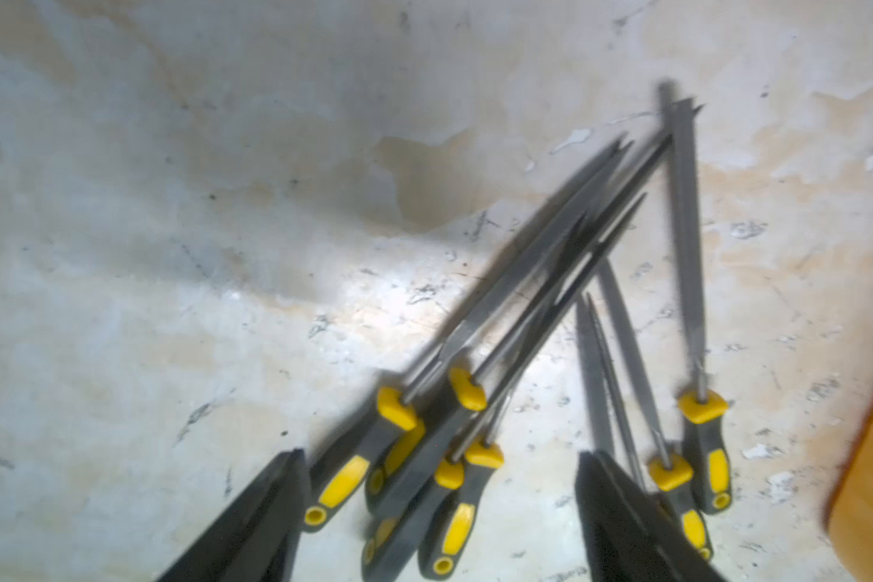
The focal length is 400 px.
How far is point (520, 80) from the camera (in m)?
0.123
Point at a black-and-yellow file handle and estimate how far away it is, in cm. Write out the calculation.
Pixel: (339, 472)
Opposite edges: (333, 444), (366, 474)
Size in the image = √((366 - 333)² + (474 - 444)²) = 45 px
Real size ≈ 1.6 cm
Distance = focal length · real size / size in the image = 400 · 1.6 / 45 = 14.2 cm
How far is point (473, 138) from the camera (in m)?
0.126
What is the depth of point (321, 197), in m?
0.125
